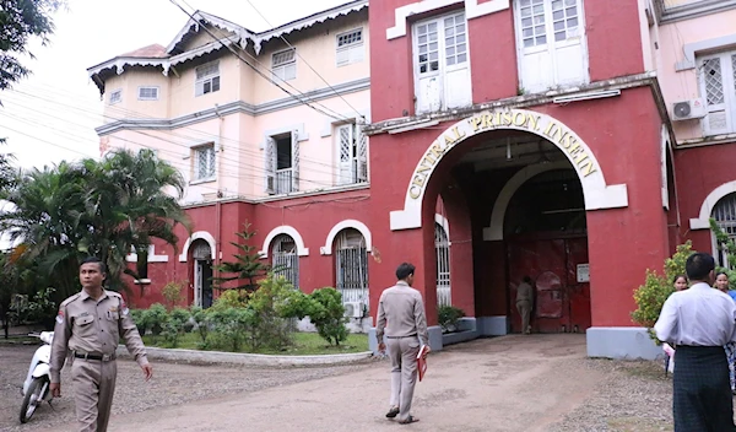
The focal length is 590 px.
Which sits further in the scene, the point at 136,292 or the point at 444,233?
the point at 136,292

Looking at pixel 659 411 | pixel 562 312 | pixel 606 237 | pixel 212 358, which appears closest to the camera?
pixel 659 411

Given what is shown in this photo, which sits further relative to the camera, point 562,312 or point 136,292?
point 136,292

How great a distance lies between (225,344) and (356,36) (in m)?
10.2

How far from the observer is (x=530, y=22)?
1142 centimetres

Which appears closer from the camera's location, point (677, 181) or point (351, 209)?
point (677, 181)

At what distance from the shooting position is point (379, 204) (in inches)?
488

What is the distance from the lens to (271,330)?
41.5 feet

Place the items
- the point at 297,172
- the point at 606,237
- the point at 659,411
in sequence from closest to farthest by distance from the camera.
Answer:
the point at 659,411, the point at 606,237, the point at 297,172

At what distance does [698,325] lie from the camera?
4.15 meters

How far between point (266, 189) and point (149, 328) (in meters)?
6.68

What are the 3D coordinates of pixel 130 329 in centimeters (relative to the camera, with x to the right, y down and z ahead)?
(-209, 100, 522)

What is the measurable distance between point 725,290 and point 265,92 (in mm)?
15642

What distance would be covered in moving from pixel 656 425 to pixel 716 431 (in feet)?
6.67

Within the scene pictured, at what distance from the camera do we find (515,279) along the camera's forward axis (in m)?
15.2

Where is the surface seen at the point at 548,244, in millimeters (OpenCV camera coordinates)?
(4528, 721, 14836)

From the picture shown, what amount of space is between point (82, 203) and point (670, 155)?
13.6 metres

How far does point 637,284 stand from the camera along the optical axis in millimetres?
9734

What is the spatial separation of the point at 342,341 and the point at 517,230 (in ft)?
18.3

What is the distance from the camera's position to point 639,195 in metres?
9.86

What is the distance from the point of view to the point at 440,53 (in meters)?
12.3

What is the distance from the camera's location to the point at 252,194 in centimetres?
1948

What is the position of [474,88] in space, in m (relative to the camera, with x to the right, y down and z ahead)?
(2.09, -2.50, 11.66)
